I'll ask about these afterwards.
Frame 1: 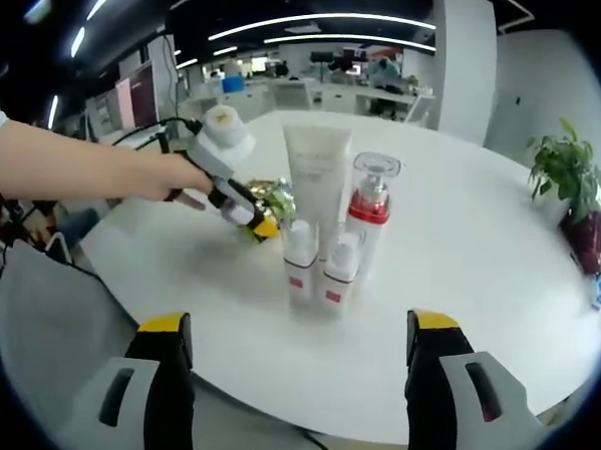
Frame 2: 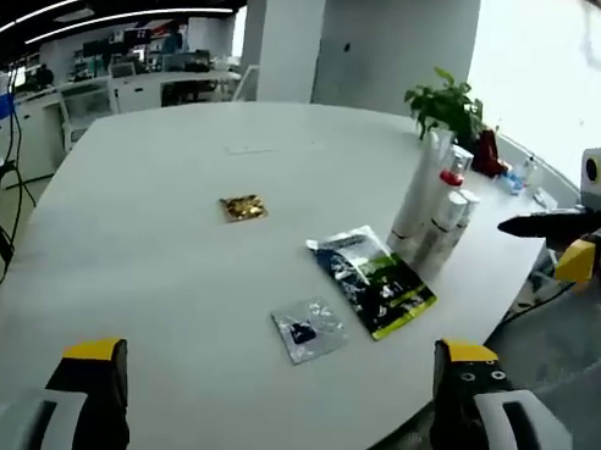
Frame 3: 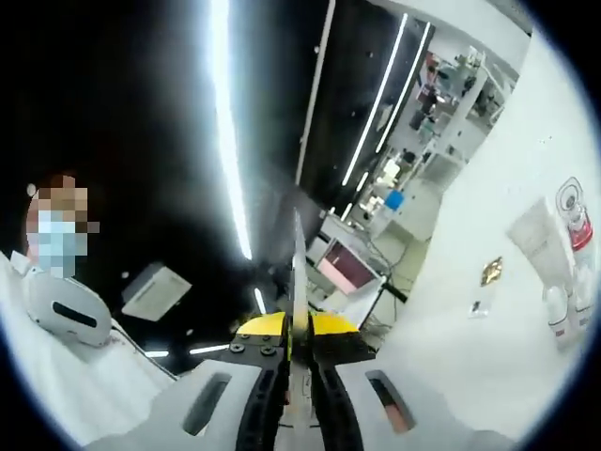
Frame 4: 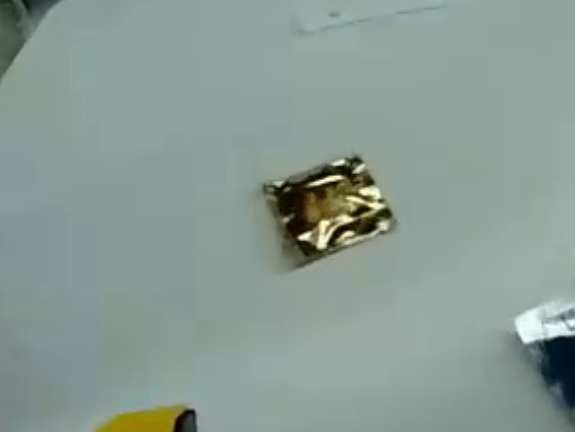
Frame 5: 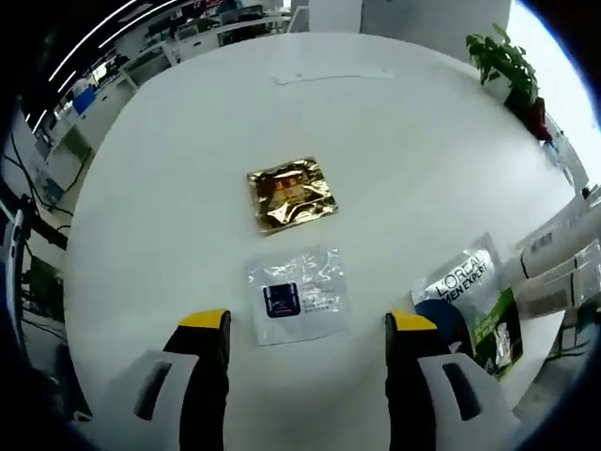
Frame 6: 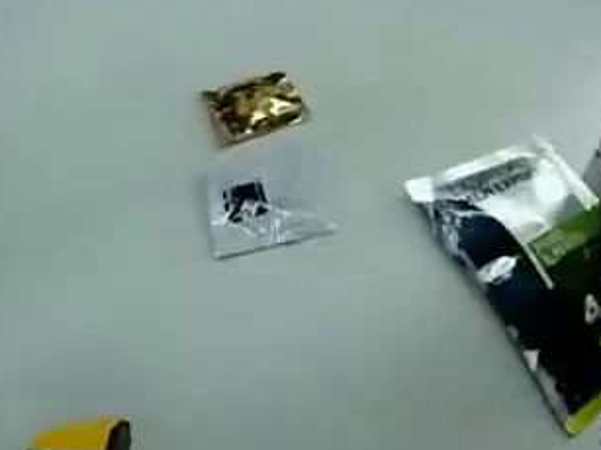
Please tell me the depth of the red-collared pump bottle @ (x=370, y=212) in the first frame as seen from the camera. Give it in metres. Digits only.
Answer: 0.175
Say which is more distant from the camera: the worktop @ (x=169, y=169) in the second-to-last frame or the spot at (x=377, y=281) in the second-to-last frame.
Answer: worktop @ (x=169, y=169) in the second-to-last frame
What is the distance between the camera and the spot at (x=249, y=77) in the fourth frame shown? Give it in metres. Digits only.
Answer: 0.342
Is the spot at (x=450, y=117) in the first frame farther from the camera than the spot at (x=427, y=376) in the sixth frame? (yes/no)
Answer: Yes
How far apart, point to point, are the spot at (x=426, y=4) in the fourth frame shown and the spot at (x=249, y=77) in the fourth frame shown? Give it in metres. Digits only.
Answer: 0.209
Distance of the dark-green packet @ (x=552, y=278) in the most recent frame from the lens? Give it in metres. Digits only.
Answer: 0.185
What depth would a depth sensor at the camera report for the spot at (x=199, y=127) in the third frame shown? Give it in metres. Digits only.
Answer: 1.883
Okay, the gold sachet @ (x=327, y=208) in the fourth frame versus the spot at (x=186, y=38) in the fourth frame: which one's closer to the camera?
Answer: gold sachet @ (x=327, y=208) in the fourth frame
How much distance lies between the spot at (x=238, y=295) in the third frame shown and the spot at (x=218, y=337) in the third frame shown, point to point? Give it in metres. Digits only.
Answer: 1.388
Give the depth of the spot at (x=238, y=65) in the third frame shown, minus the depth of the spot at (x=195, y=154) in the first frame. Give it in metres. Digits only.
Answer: 1.450
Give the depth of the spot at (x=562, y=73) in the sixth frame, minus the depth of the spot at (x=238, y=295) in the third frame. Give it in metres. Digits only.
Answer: -4.088
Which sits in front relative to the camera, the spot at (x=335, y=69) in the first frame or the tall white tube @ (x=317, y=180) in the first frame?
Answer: tall white tube @ (x=317, y=180) in the first frame
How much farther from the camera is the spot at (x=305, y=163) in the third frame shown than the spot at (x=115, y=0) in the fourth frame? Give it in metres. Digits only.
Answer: 3.212
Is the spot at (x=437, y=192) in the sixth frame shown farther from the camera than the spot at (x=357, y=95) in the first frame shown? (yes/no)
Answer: No
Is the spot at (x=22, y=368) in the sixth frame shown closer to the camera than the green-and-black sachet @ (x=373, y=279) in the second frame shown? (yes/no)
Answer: Yes
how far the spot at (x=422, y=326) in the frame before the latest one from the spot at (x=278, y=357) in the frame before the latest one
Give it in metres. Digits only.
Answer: 0.089
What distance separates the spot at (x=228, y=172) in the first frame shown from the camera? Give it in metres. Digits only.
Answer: 0.237
